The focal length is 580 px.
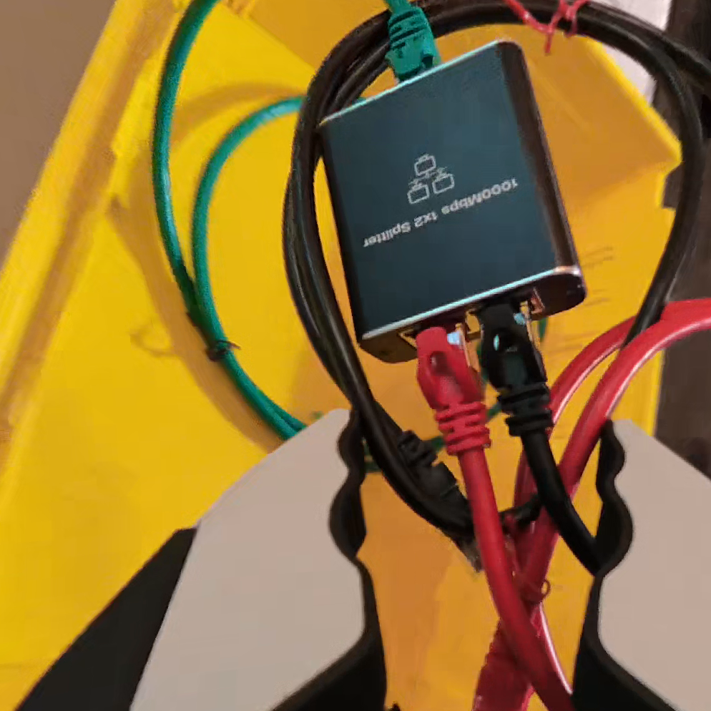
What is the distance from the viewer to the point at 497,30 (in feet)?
0.785

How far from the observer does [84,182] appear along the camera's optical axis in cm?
15.5

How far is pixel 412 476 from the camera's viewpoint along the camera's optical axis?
0.128m

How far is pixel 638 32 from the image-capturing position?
0.458 ft

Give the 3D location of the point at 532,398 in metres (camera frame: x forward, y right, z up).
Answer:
(0.117, 0.039, -0.010)

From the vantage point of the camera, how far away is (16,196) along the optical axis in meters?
0.230

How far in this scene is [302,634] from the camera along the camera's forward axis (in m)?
0.073

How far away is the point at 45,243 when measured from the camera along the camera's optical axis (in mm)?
138

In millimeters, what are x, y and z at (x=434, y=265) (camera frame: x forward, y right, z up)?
(129, 19, 18)

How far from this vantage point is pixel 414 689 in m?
0.253

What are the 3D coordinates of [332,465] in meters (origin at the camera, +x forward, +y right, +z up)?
(0.109, -0.003, -0.022)

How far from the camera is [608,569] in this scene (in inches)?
3.54
